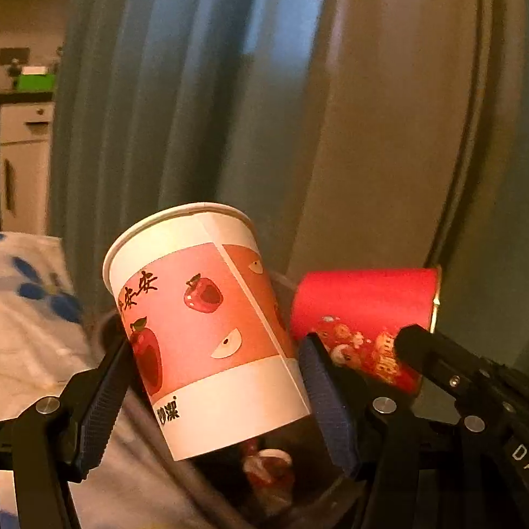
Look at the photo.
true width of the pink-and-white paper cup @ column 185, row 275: 5.3 centimetres.
